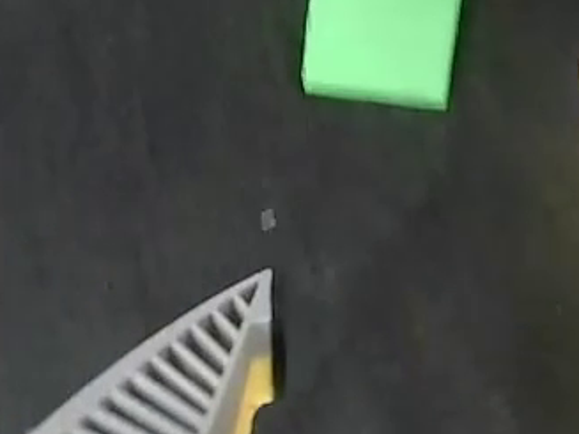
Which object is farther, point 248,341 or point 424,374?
point 424,374

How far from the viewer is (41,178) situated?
0.720 ft

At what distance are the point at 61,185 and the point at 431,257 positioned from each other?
0.330 ft

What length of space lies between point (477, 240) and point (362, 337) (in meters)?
0.041

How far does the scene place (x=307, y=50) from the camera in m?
0.194

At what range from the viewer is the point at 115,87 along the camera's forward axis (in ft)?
0.687

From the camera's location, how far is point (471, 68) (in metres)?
0.196

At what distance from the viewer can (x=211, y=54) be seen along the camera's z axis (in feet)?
0.668

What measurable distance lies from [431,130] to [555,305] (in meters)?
0.057

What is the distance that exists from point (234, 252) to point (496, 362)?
76 millimetres

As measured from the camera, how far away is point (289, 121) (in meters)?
0.206

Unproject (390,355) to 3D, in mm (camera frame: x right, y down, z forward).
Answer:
(28, 38, 221)

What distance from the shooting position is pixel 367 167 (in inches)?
8.13

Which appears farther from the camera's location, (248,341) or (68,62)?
(68,62)

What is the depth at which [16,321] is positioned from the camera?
0.233 meters

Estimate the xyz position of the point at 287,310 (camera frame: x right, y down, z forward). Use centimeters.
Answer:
(0.0, 2.5, 22.1)

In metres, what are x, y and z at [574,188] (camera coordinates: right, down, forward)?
(0.072, -0.007, 0.201)

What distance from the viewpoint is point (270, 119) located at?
0.206 m

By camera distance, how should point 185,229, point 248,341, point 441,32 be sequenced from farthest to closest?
point 185,229 → point 441,32 → point 248,341

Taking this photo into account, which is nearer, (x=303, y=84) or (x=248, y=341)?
(x=248, y=341)

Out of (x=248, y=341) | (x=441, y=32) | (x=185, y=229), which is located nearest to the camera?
(x=248, y=341)

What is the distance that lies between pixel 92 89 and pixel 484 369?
0.128m
